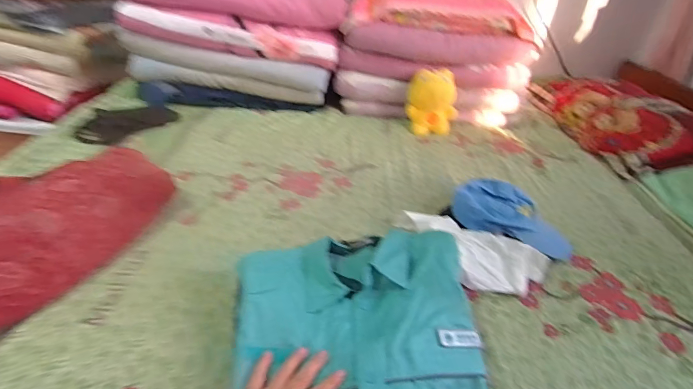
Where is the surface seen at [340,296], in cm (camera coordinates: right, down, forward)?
(-0.9, 15.7, 57.4)

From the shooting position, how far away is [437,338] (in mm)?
519

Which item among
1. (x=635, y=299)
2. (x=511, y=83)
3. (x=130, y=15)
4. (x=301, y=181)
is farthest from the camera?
(x=511, y=83)

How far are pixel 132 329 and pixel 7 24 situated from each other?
1256mm

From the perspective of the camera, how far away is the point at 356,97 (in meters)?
1.343

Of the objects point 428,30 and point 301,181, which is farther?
point 428,30

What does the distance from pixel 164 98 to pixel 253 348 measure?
1094 millimetres

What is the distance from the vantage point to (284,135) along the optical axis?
117.1 centimetres

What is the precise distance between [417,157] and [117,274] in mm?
812

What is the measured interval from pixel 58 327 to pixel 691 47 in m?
2.122

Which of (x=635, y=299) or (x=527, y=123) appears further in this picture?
(x=527, y=123)

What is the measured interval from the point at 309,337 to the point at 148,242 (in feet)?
1.308

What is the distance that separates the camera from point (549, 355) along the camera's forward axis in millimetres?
592

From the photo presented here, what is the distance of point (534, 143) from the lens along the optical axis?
4.180 feet

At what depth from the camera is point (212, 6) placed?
1152 millimetres

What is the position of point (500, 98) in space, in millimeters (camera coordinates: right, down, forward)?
(547, -339, 1323)

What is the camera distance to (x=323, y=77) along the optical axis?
129.8cm

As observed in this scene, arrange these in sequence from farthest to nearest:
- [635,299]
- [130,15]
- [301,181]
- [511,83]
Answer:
[511,83] > [130,15] > [301,181] > [635,299]

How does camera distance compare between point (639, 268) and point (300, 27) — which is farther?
point (300, 27)

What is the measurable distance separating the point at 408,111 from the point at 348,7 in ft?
1.231

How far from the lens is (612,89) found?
140.5 centimetres

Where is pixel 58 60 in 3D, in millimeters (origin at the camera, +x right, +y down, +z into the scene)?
(-979, -456, 1322)

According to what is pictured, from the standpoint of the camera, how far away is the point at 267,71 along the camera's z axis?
1.269 m
